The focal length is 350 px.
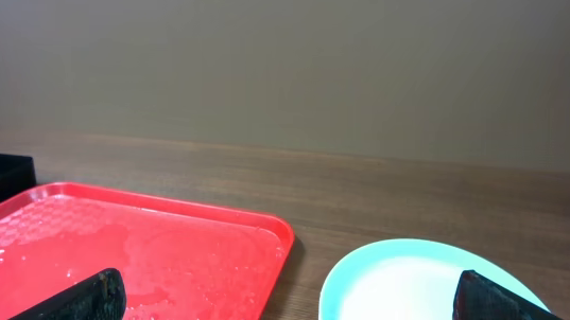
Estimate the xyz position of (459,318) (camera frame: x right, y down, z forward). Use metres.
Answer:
(0.047, 0.043, 0.092)

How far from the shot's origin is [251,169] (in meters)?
0.583

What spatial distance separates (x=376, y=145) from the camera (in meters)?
0.608

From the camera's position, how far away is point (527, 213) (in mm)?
446

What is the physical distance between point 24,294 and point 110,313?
0.341 metres

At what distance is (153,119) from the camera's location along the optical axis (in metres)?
0.711

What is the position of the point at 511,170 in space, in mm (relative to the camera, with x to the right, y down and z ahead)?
(374, 17, 559)

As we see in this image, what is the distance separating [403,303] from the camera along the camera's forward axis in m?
0.308

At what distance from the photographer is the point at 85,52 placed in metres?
0.690

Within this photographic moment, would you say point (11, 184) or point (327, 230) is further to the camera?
point (11, 184)

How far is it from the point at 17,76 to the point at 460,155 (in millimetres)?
929

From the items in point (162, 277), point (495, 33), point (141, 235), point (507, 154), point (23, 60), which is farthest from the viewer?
point (23, 60)

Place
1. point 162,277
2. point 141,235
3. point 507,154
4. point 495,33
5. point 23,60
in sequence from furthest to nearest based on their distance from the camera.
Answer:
point 23,60, point 507,154, point 495,33, point 141,235, point 162,277

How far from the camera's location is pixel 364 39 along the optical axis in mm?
541

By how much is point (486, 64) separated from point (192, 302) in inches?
20.28

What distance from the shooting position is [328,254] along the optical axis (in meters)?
0.384

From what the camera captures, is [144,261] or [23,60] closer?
[144,261]

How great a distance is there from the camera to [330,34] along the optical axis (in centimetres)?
55.0

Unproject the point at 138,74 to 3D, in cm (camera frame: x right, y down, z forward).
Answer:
(-28.7, -16.8, 67.7)

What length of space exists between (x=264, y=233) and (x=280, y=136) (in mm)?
268

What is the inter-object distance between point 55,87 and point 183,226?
54.2cm

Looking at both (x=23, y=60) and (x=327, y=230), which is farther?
(x=23, y=60)

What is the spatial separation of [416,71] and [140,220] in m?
0.462
